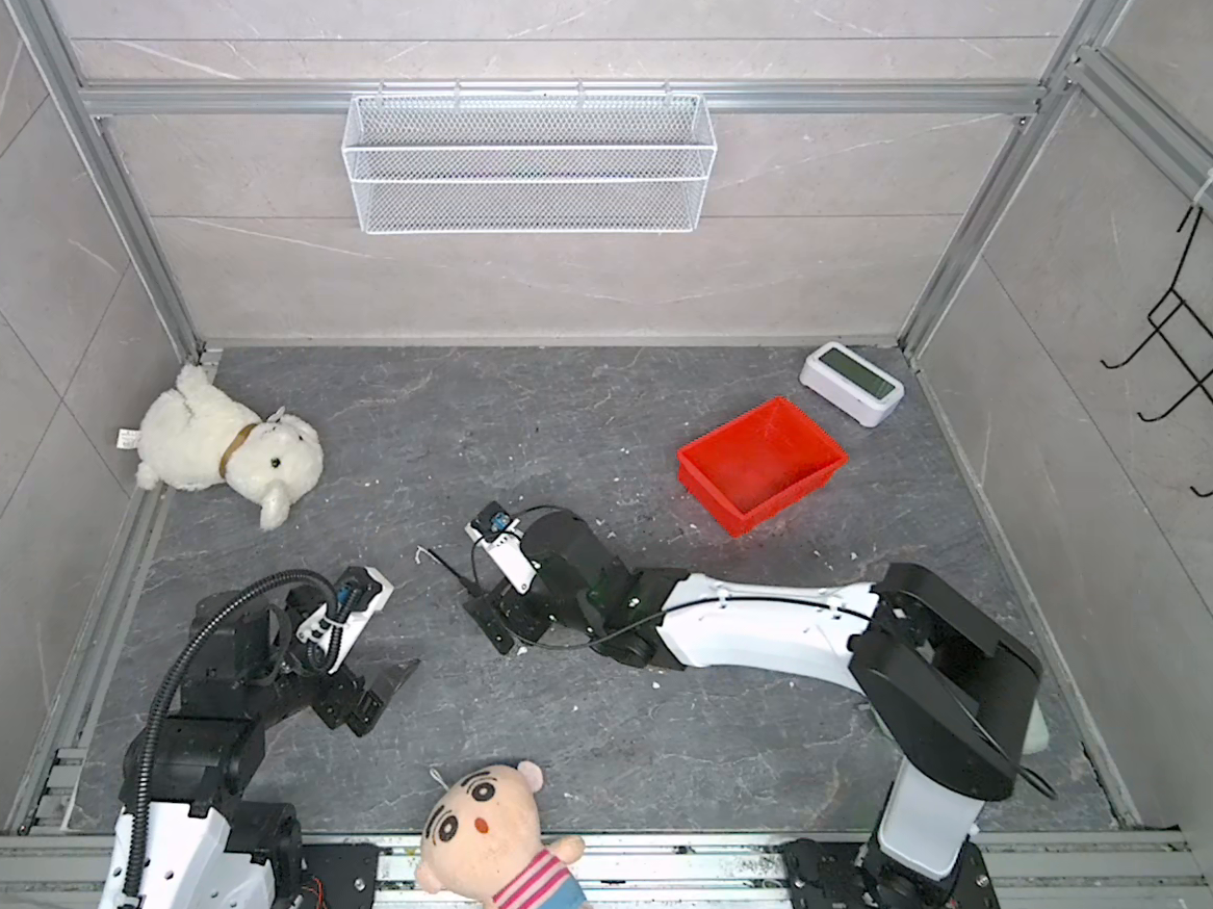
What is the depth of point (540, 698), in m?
0.87
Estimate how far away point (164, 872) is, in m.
0.49
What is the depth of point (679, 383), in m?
1.19
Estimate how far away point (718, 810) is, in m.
0.80
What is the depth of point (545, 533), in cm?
70.0
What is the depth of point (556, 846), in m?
0.73
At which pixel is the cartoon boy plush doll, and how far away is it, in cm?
(483, 838), 69.6 cm
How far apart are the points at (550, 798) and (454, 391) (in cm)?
58.9
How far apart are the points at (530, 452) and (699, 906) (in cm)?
57.8
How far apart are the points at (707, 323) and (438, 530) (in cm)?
56.6
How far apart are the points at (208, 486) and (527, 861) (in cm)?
62.2
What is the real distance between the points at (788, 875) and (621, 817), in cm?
16.8
